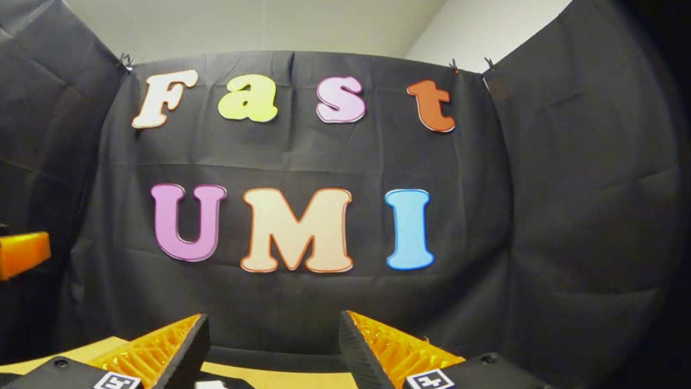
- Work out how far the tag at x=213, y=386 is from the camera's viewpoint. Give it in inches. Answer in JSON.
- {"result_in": 18.2}
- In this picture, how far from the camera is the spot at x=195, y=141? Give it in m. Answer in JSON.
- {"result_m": 0.910}
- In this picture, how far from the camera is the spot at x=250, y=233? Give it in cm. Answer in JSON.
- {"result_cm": 85.6}
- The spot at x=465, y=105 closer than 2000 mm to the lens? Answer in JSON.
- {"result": true}
